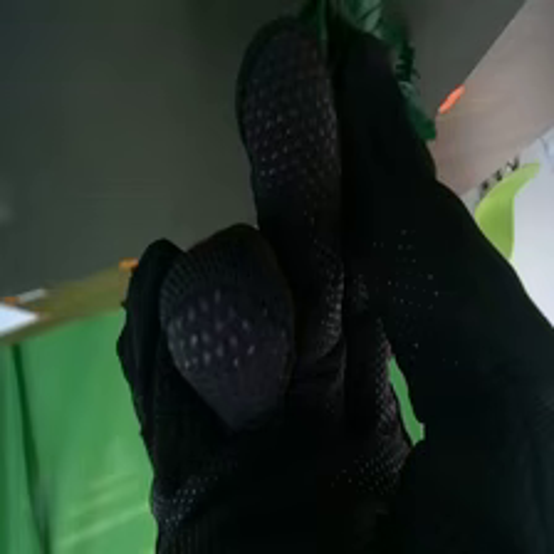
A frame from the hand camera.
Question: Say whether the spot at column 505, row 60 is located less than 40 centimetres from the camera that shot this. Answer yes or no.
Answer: Yes.

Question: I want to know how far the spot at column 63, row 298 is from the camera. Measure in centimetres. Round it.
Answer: Roughly 31 centimetres.

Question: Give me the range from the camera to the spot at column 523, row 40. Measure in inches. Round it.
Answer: Roughly 8 inches.

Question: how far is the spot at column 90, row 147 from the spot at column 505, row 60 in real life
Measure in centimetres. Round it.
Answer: Roughly 30 centimetres.

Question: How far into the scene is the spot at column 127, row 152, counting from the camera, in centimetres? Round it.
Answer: Roughly 18 centimetres.

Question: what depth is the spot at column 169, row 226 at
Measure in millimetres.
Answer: Roughly 271 millimetres.

